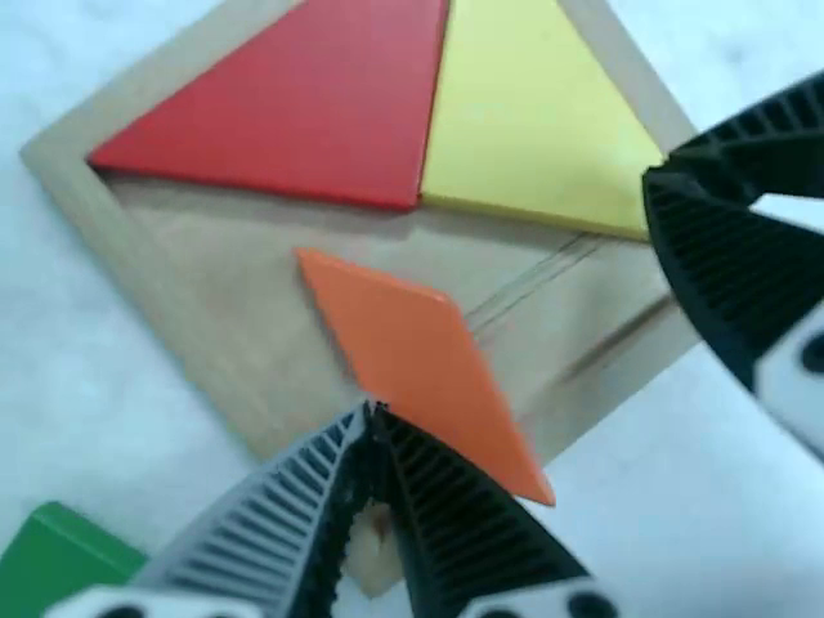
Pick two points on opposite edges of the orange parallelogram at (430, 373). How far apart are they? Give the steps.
True size ≈ 2.6 cm
Endpoints: (379, 401), (478, 349)
Size in pixels = √((478 - 379)² + (401 - 349)²) = 112 px
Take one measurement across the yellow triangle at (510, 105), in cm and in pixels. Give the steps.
True size ≈ 4.7 cm
Endpoints: (435, 92), (644, 128)
Size in pixels = √((644 - 435)² + (128 - 92)²) = 212 px
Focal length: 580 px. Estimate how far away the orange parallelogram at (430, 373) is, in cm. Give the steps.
Depth = focal length · true size / size in pixels = 580 · 2.6 / 112 = 13.5 cm
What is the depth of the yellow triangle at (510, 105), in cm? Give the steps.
Depth = focal length · true size / size in pixels = 580 · 4.7 / 212 = 12.9 cm
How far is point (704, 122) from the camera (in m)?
0.136
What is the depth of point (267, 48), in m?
0.123
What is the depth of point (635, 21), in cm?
13.5
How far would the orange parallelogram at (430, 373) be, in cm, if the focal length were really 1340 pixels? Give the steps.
Depth = focal length · true size / size in pixels = 1340 · 2.6 / 112 = 31.1 cm
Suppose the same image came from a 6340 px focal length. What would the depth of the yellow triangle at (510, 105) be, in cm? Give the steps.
Depth = focal length · true size / size in pixels = 6340 · 4.7 / 212 = 140.6 cm
